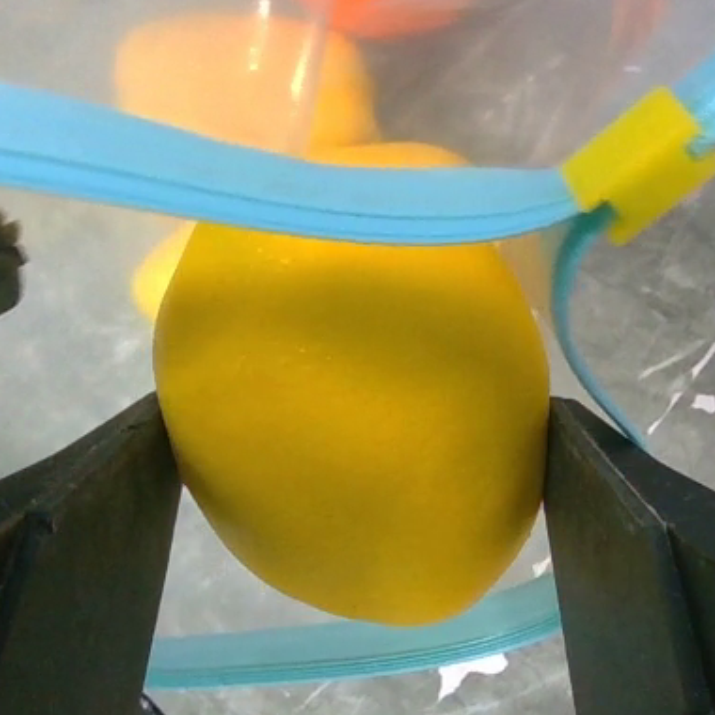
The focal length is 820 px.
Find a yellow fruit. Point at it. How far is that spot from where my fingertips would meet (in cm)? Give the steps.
Where the fingertips would meet: at (368, 413), depth ~ 14.9 cm
Yellow fruit: at (349, 356), depth ~ 11.7 cm
Ahead = object depth - fingertip depth = 11.7 - 14.9 = -3.2 cm
Right of the fingertips ~ -0.2 cm
Down from the fingertips ~ -1.2 cm
Total distance = sqrt(ahead**2 + right**2 + down**2) = sqrt((-3.2)**2 + (-0.2)**2 + (-1.2)**2) = 3.4 cm
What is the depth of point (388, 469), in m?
0.119
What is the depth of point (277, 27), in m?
0.324
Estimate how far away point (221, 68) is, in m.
0.332
